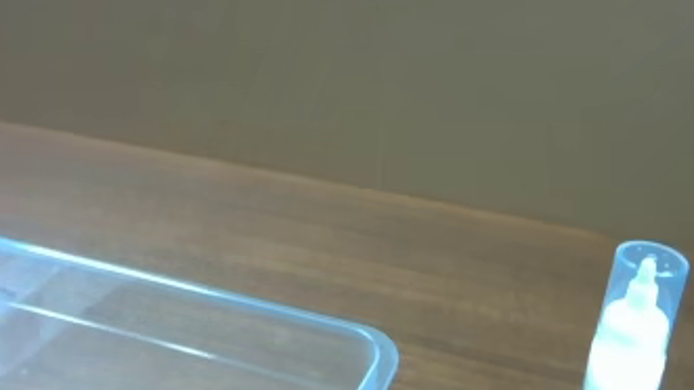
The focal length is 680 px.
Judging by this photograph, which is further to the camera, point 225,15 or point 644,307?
point 225,15

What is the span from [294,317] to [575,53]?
364 millimetres

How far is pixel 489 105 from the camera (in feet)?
1.903

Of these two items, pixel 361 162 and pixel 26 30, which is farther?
pixel 26 30

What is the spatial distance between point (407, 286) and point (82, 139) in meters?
0.417

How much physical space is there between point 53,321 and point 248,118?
1.201 ft

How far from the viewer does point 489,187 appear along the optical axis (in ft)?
2.002

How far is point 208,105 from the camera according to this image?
695mm

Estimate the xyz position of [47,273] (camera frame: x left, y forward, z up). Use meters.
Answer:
(0.129, 0.324, -0.035)

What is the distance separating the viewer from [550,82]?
55.2 cm

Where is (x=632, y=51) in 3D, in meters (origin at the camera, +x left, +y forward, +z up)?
(-0.226, 0.516, 0.115)

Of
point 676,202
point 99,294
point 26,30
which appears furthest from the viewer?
point 26,30

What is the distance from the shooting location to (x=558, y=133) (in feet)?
1.852

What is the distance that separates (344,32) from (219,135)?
0.176 m

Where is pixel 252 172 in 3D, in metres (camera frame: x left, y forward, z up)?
(0.087, 0.682, 0.020)

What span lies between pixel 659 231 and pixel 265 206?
34.6 cm

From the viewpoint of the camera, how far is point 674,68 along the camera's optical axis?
50.7 cm

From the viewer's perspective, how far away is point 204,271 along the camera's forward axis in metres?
0.509

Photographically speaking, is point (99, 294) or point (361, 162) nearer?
point (99, 294)

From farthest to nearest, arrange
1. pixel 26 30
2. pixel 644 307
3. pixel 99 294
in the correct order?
pixel 26 30 > pixel 99 294 > pixel 644 307

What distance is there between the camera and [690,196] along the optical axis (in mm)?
539

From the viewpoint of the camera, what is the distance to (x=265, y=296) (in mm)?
477

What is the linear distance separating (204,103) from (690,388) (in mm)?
508
